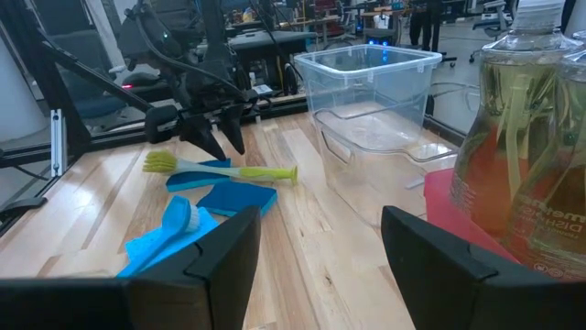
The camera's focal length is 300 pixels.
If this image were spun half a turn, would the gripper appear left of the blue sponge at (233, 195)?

yes

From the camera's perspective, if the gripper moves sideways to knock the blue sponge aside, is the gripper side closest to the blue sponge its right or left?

left

